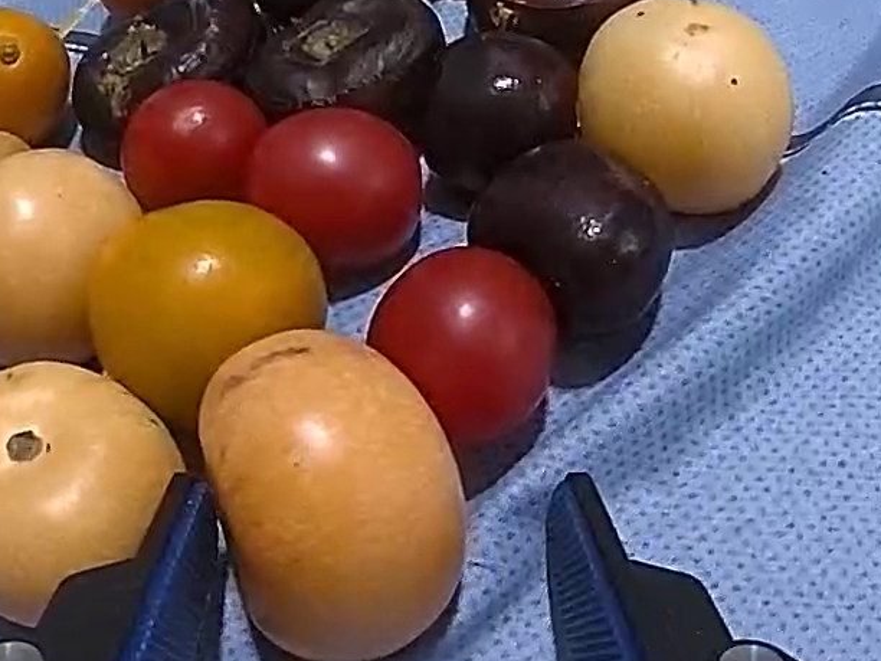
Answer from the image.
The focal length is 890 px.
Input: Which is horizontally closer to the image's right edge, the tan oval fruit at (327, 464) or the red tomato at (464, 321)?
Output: the red tomato
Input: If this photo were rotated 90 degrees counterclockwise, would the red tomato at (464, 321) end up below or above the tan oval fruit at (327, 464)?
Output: above
